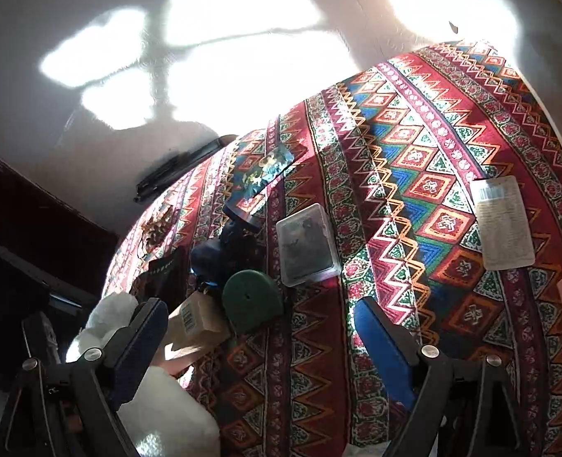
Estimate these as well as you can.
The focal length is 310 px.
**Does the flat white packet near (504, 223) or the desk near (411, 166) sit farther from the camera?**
the desk

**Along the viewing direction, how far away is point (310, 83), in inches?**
about 17.8 inches

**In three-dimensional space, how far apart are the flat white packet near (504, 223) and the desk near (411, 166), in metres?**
about 0.094 metres

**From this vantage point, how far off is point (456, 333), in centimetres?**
about 13.3 centimetres

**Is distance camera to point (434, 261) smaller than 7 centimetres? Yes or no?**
no

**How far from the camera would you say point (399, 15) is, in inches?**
about 13.0 inches

